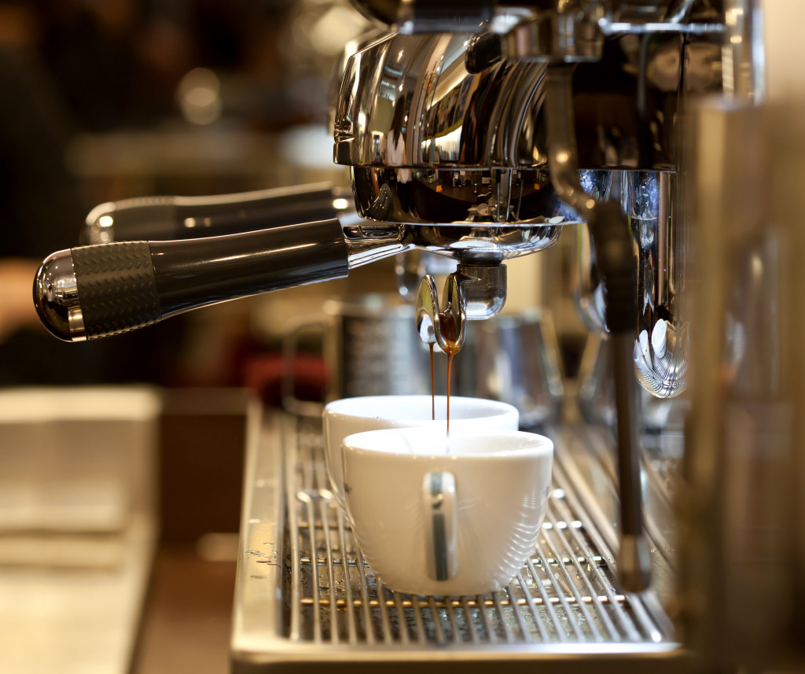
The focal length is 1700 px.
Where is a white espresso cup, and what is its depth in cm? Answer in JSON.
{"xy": [446, 505], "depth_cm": 64.6}
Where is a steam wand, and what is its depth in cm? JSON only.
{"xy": [618, 314], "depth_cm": 59.9}
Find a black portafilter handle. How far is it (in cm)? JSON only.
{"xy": [178, 276], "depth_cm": 67.3}
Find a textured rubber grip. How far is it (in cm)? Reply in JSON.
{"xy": [115, 288], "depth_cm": 66.3}
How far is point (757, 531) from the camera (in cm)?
58.0
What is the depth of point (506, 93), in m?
0.68
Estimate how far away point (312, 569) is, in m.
0.70
